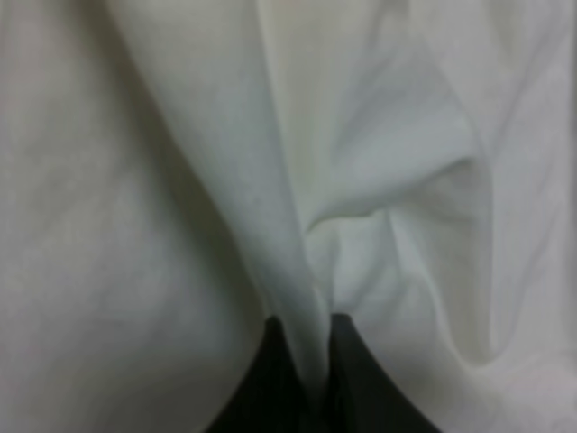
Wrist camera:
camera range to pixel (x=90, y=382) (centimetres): 9.1
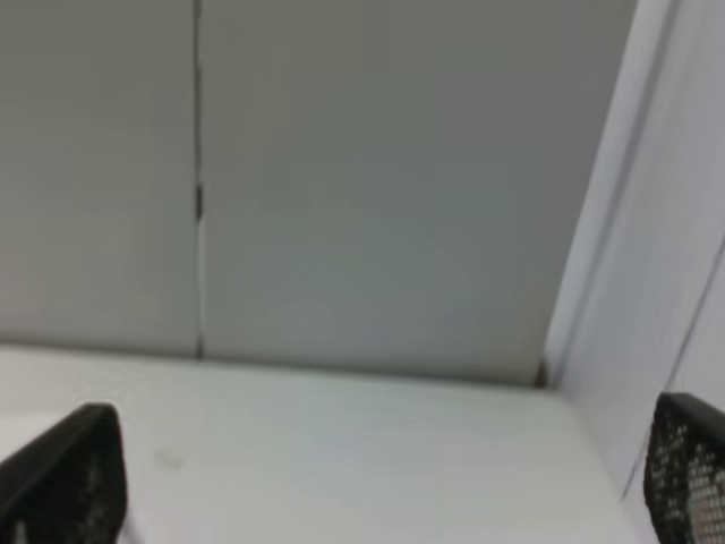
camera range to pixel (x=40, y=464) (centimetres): 9.3
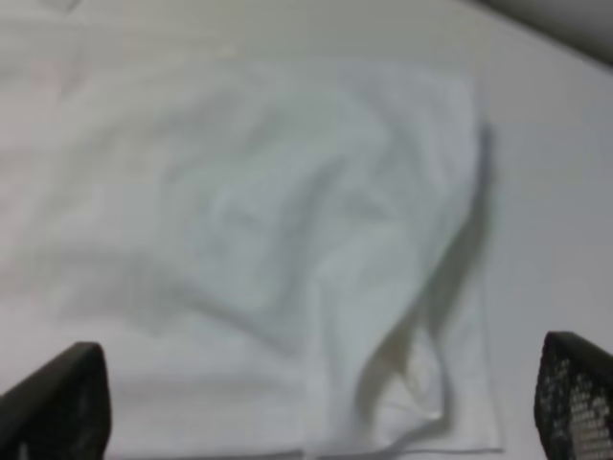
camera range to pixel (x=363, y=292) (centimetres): 29.6
